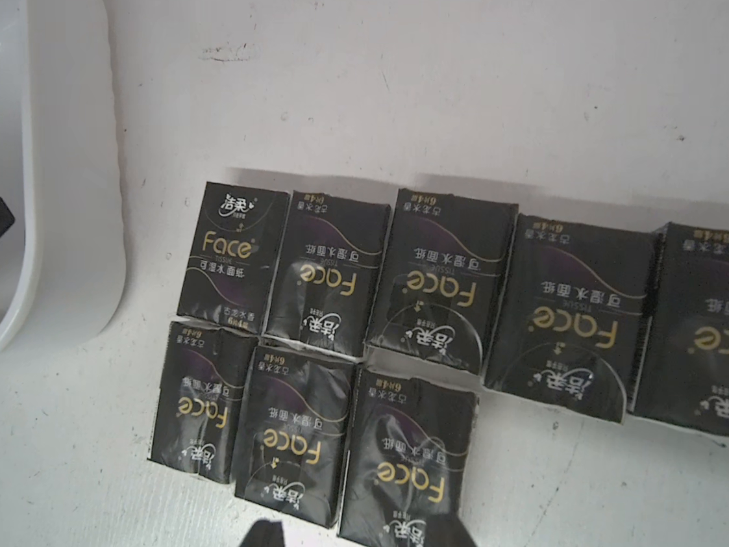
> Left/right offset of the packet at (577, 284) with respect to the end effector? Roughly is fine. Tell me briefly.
8 cm to the right or so.
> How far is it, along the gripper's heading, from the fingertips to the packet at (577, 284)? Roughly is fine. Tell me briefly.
7 cm along the approach axis.
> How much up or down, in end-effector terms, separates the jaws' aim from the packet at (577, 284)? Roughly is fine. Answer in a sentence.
Moving 2 cm up aligns it.
